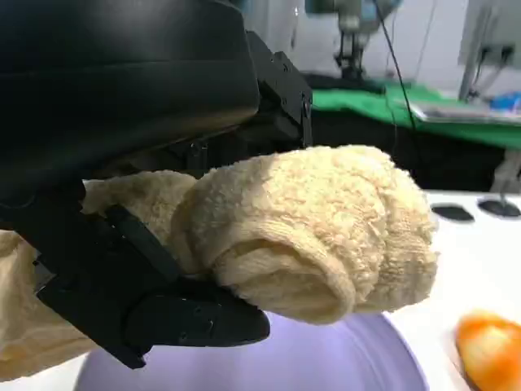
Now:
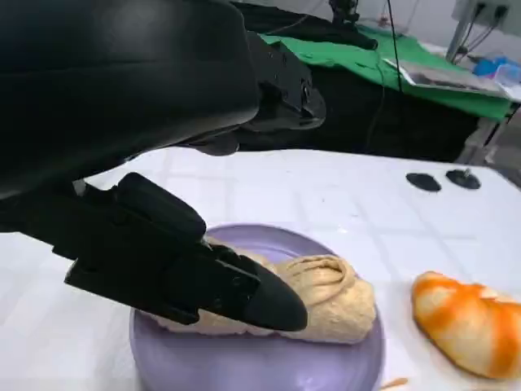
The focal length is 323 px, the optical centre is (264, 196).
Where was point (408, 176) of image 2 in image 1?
[435, 209]
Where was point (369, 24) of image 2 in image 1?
[377, 78]
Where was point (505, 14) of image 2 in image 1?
[513, 52]
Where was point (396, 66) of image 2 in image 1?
[407, 105]
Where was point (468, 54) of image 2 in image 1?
[480, 96]
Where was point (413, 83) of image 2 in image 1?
[427, 118]
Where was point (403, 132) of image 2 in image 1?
[423, 170]
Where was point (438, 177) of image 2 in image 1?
[469, 207]
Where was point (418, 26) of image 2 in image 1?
[425, 77]
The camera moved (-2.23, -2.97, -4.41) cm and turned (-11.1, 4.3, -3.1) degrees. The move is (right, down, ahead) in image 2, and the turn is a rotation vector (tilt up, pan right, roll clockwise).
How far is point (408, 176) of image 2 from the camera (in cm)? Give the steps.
Same point in image 1: (435, 209)
Lens distortion: small
With the camera's turn undone = (435, 209) rotated by (11.1, -4.3, 3.1) degrees = (407, 155)
Parallax in y = 155 − 176 = -21 px
Pixels from centre = 155 − 196 = -41 px
Depth = (focal length × move down − pixels from centre × move ahead) / parallax = (323 × (-2.97) − (-41) × (-4.41)) / (-21) = (-959.31 − 180.81) / (-21) = -1140.12 / (-21) = 54.3 cm
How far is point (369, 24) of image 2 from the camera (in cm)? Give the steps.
Same point in image 1: (377, 78)
Lens distortion: small
With the camera's turn undone = (377, 78) rotated by (11.1, -4.3, 3.1) degrees = (368, 11)
Parallax in y = 11 − 24 = -13 px
Pixels from centre = 11 − 196 = -185 px
Depth = (focal length × move down − pixels from centre × move ahead) / parallax = (323 × (-2.97) − (-185) × (-4.41)) / (-13) = (-959.31 − 815.85) / (-13) = -1775.16 / (-13) = 136.6 cm
